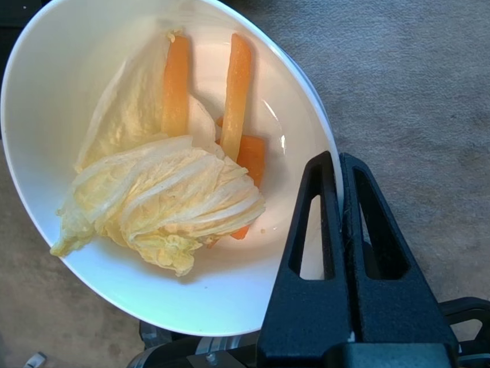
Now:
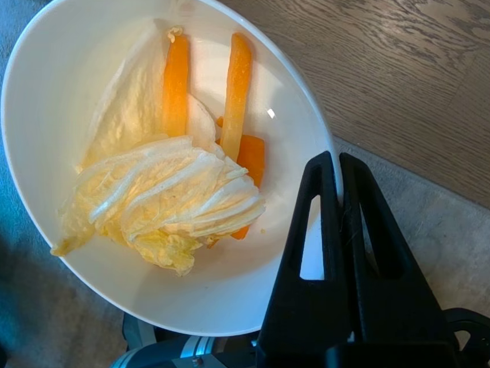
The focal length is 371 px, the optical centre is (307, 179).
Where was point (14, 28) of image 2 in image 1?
out of view
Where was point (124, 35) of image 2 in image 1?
moved
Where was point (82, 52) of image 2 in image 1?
moved
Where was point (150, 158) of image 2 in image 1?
moved
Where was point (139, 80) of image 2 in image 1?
moved
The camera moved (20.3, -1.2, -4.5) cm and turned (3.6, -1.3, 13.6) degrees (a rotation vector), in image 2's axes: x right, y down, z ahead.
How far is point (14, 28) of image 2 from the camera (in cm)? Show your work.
In image 1: out of view, so can't triangulate
Depth ~ 80.1 cm
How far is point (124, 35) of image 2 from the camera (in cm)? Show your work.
In image 1: it moved, so can't triangulate
Depth ~ 12.9 cm
